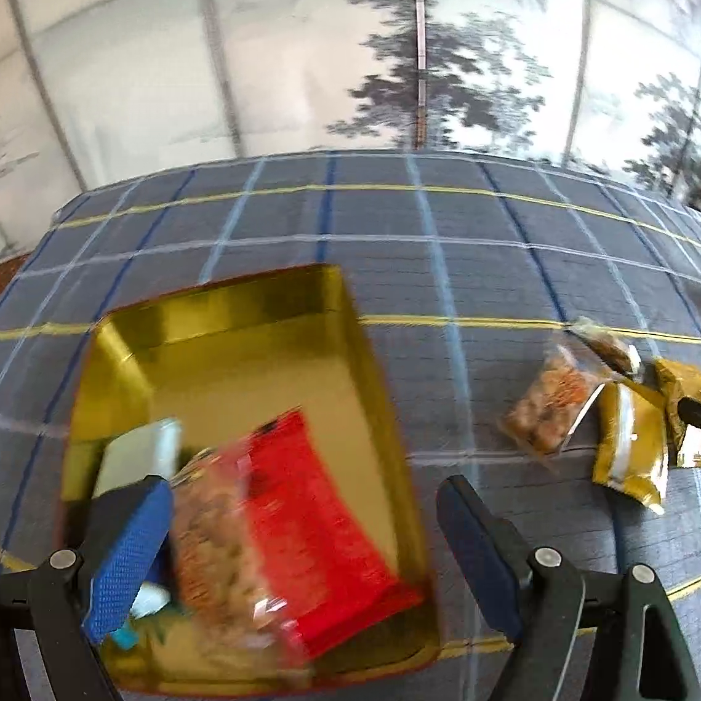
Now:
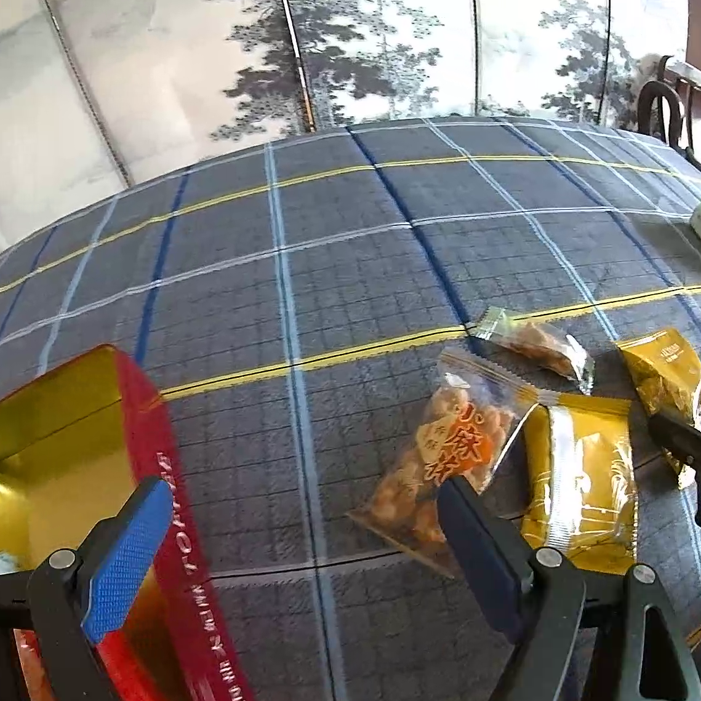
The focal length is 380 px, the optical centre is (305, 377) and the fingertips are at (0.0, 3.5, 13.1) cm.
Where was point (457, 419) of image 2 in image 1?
[566, 371]
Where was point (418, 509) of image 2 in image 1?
[540, 424]
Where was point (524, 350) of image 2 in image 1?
[601, 347]
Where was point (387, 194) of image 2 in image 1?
[509, 218]
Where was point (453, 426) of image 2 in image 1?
[564, 375]
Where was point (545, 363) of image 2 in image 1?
[613, 359]
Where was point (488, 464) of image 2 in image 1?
[581, 404]
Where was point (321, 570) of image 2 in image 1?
[471, 458]
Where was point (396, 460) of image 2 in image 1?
[526, 390]
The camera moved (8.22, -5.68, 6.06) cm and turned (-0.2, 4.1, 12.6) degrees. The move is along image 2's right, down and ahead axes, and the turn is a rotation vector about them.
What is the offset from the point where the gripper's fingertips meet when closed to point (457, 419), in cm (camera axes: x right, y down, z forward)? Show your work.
Match in image 1: (566, 371)
Lens distortion: too large to triangulate
Estimated depth: about 14.8 cm
Right of the camera: about 6.3 cm
Down from the camera: about 1.7 cm
Offset = (right, down, depth) - fingertips = (6.3, 1.7, 14.8) - (0.0, 3.5, 13.1) = (6.3, -1.8, 1.7) cm
Between the fingers? no
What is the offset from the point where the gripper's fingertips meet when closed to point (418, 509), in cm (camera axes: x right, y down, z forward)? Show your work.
Match in image 1: (540, 424)
Lens distortion: too large to triangulate
Estimated depth: about 13.9 cm
Right of the camera: about 4.5 cm
Down from the camera: about 5.2 cm
Offset = (right, down, depth) - fingertips = (4.5, 5.2, 13.9) - (0.0, 3.5, 13.1) = (4.5, 1.7, 0.8) cm
Between the fingers? no
